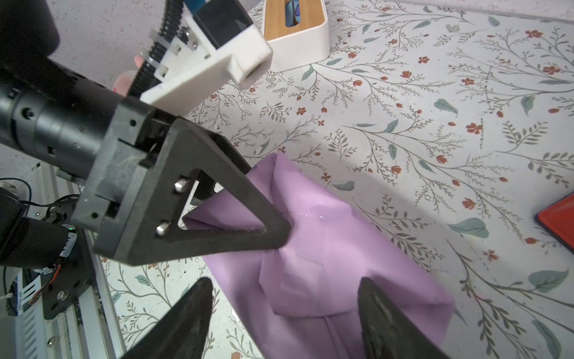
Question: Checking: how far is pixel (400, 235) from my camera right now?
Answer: 22.2 cm

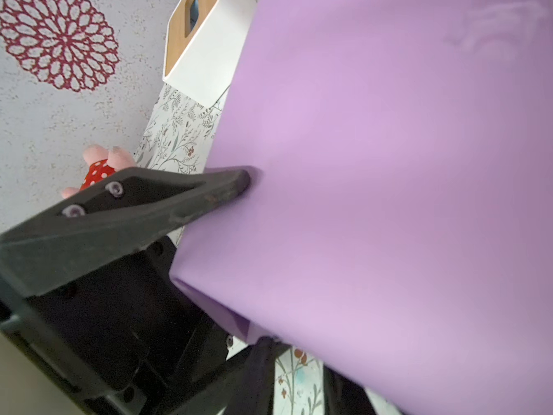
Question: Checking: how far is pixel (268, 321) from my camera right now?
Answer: 8.2 cm

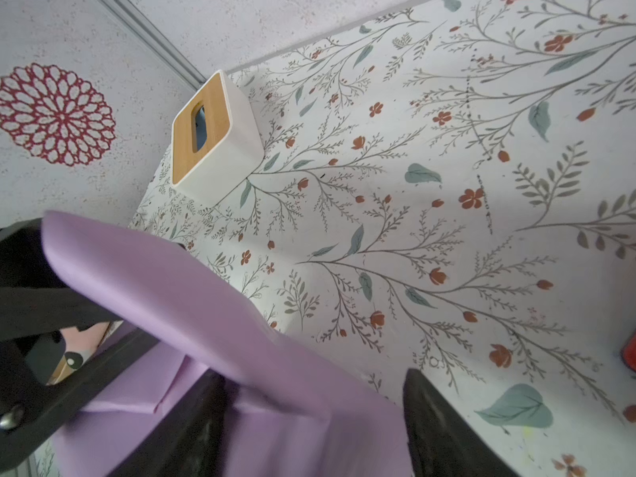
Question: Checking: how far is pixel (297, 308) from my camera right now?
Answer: 25.2 cm

